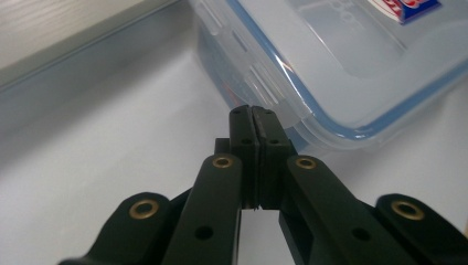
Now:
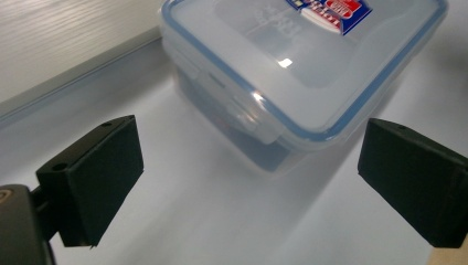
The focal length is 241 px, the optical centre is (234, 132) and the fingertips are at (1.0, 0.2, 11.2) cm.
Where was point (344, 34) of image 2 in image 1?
[403, 25]
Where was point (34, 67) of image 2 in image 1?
out of view
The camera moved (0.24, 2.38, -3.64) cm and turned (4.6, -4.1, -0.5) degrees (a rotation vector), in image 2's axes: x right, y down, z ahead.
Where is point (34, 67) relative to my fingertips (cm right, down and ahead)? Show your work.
Same point in image 1: out of view, so can't triangulate
Depth ≈ 16.4 cm
Right of the camera ≈ -13.8 cm
Down from the camera ≈ -4.5 cm
Offset = (right, down, depth) - fingertips = (-13.8, -4.5, 16.4) - (1.0, 0.2, 11.2) = (-14.8, -4.7, 5.2) cm
Would closing now pinch that exact spot? no
